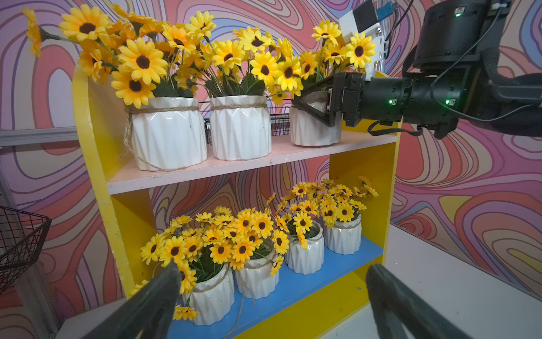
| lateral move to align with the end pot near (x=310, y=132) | Right: 6.4 centimetres |
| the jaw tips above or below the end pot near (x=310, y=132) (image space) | Below |
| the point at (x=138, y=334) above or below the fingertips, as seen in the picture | Below |
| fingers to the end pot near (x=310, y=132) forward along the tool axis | 23.9 centimetres |
